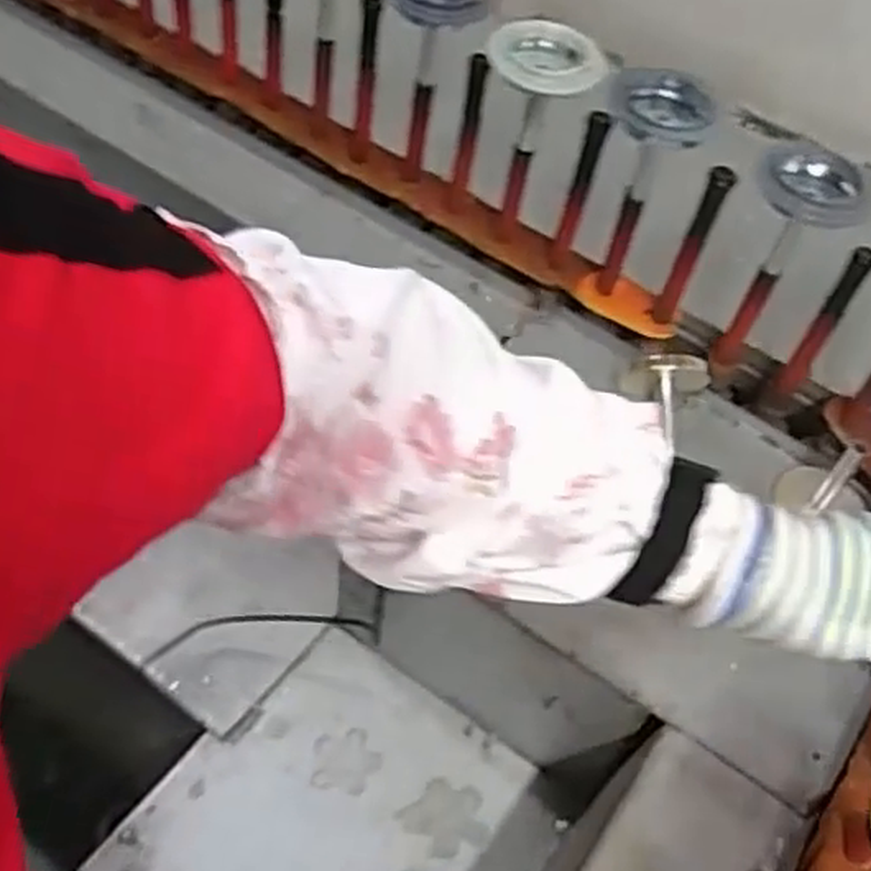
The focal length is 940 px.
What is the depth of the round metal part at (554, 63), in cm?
68.4
